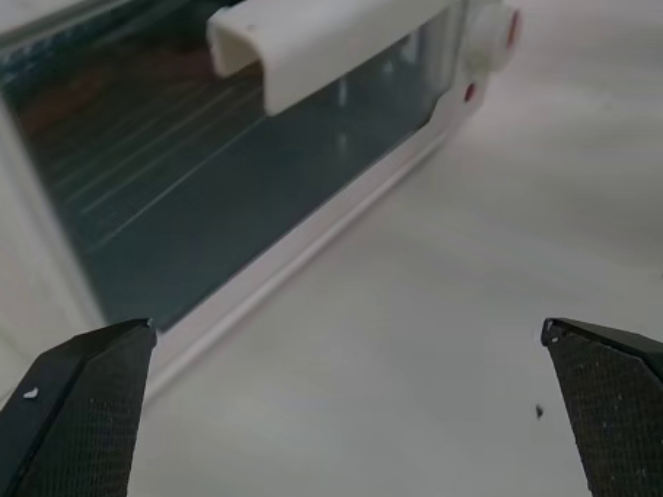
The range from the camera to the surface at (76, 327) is twenty centimetres.
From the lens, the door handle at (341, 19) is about eighteen centimetres away.
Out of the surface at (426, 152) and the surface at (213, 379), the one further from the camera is the surface at (426, 152).
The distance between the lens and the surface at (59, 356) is eight centimetres.
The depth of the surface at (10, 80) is fifteen centimetres.
